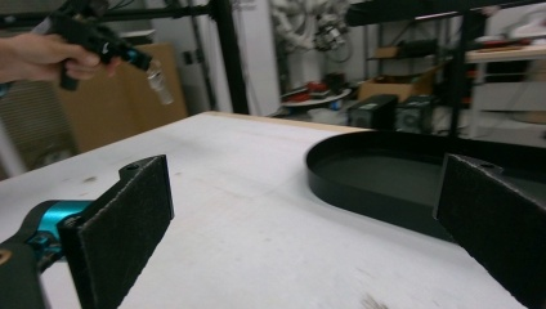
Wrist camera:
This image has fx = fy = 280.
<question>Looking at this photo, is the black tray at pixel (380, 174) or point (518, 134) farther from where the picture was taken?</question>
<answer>Point (518, 134)</answer>
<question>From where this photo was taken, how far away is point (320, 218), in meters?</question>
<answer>0.279 meters</answer>
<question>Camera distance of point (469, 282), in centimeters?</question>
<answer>18.9 centimeters</answer>
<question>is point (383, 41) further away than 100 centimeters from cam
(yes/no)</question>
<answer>Yes</answer>
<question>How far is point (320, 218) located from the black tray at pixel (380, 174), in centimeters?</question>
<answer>11.1 centimeters</answer>
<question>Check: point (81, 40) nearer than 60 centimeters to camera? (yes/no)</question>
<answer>Yes</answer>
